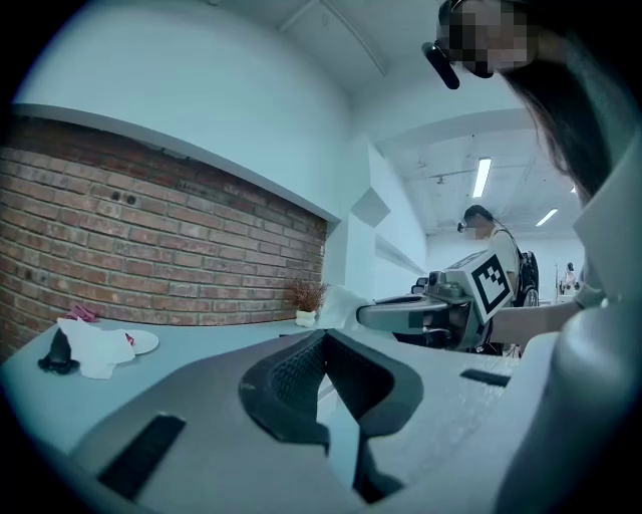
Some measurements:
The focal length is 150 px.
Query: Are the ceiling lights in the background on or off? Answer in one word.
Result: On
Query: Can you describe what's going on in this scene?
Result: A camera mounted on a gripper looks out over a pale tabletop beside a red brick wall, with a white cloth or tissue and a few small items on the left. On the right, a person with long dark hair leans in close by, and another person wearing a dark cap stands further back. A second device with a black-and-white square marker is near the middle right, and the room has white walls and bright ceiling lights.
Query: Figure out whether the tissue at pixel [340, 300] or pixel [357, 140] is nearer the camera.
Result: Going with the tissue at pixel [340, 300].
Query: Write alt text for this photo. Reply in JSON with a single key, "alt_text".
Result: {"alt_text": "Wide-angle view over a gripper's dark jaws toward a pale table by a brick wall, with people wearing headgear on the right."}
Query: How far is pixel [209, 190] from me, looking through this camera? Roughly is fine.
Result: Roughly 21 inches from the viewpoint.
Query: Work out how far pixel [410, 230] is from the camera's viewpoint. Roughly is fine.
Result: 110 inches from the camera.
